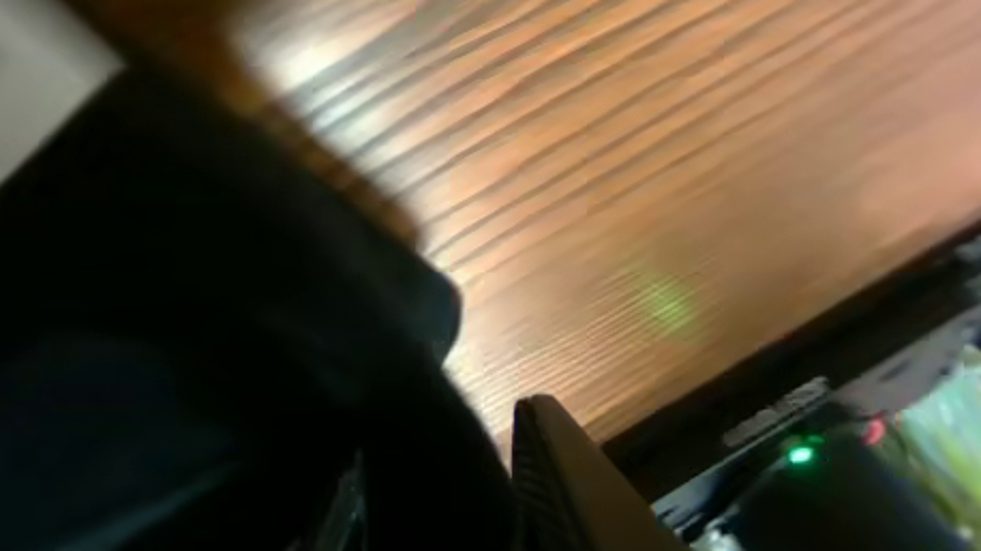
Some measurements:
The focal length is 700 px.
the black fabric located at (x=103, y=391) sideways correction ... Left by 63mm.
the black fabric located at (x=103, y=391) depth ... 128mm.
